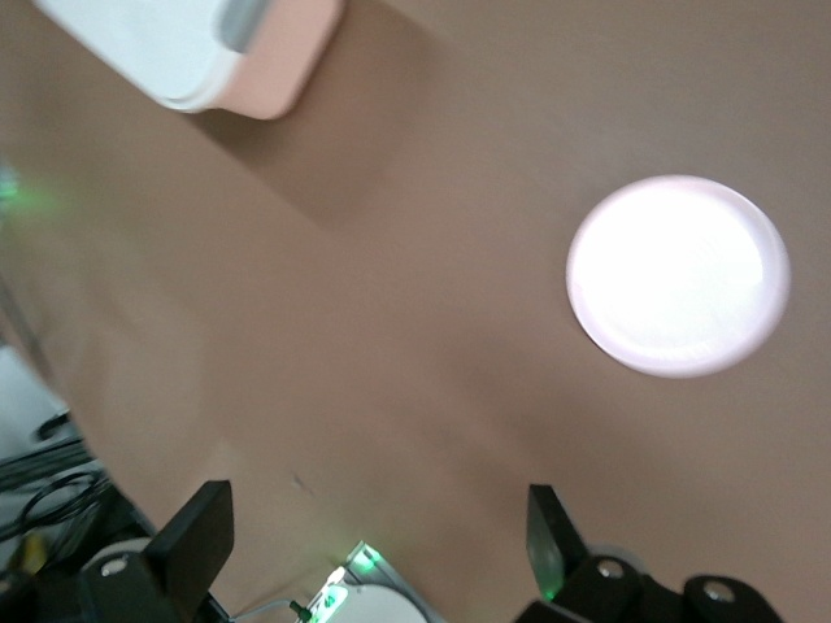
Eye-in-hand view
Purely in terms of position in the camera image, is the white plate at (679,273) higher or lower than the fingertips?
The white plate at (679,273) is higher in the camera image.
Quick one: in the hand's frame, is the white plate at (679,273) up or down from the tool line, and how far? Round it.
The up/down move of the end effector in its own frame that lines it up with the white plate at (679,273) is 6 cm up.
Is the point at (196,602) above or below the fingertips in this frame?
In the frame, the point at (196,602) is below the fingertips.
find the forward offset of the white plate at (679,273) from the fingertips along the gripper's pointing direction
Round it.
Projected onto the approach axis, the distance from the fingertips to the white plate at (679,273) comes to 32 cm.
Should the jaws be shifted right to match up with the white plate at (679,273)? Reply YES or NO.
YES
